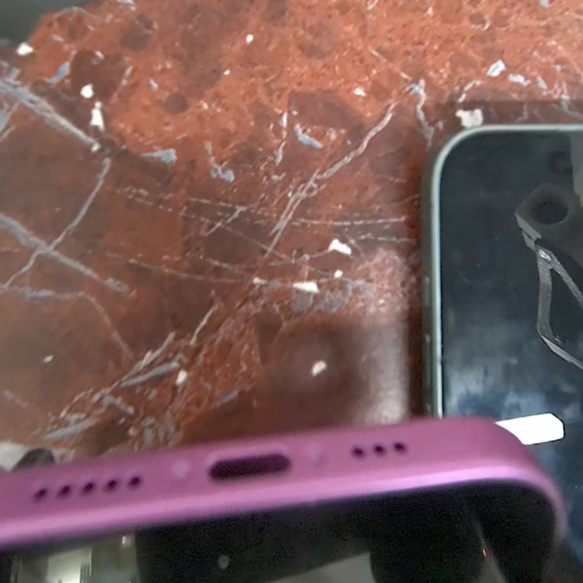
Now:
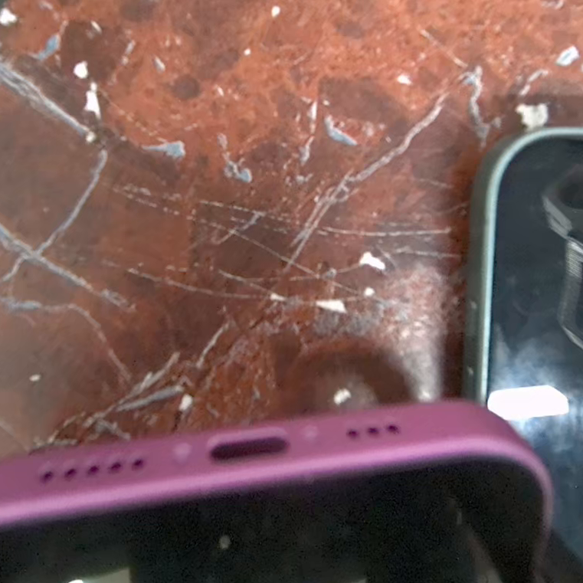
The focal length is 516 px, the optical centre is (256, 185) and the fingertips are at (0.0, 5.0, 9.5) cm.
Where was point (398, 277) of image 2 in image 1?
[363, 260]
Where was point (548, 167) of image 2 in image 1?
[481, 158]
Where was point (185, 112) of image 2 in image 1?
[176, 124]
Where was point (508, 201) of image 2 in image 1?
[448, 188]
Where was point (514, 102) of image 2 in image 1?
[453, 108]
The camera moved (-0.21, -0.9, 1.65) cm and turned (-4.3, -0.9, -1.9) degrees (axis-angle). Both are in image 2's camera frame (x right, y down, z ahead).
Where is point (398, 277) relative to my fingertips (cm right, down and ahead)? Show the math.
Match in image 1: (363, 260)
Lens distortion: small
Without the rotation = (363, 260) rotated by (4.3, 0.9, 1.9) degrees = (369, 225)
Parallax in y = 225 - 277 = -52 px
Pixels from centre = 225 - 185 = 40 px
Depth = (focal length * move down - pixels from centre * move ahead) / parallax = (516 * (-0.9) - 40 * 1.65) / (-52) = (-464.4 - 66) / (-52) = -530.4 / (-52) = 10.2 cm
Right of the camera = (x - centre x) * depth / focal length = (398 - 256) * 10.2 / 516 = 2.8 cm
Down from the camera = (y - centre y) * depth / focal length = (277 - 185) * 10.2 / 516 = 1.8 cm
From the fingertips = (right, down, depth) - fingertips = (2.8, 1.8, 10.2) - (0.0, 5.0, 9.5) = (2.8, -3.2, 0.7) cm
Between the fingers? no
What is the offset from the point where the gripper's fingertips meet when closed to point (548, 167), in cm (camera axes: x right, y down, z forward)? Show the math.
Match in image 1: (481, 158)
Lens distortion: small
Without the rotation = (481, 158) rotated by (4.3, 0.9, 1.9) degrees = (494, 126)
Parallax in x = 494 - 548 = -54 px
Pixels from centre = 494 - 256 = 238 px
Depth = (focal length * move right - pixels from centre * move ahead) / parallax = (516 * (-0.21) - 238 * 1.65) / (-54) = (-108.36 - 392.7) / (-54) = -501.06 / (-54) = 9.3 cm
Right of the camera = (x - centre x) * depth / focal length = (548 - 256) * 9.3 / 516 = 5.3 cm
Down from the camera = (y - centre y) * depth / focal length = (167 - 185) * 9.3 / 516 = -0.3 cm
From the fingertips = (right, down, depth) - fingertips = (5.3, -0.3, 9.3) - (0.0, 5.0, 9.5) = (5.3, -5.3, -0.2) cm
Between the fingers? no
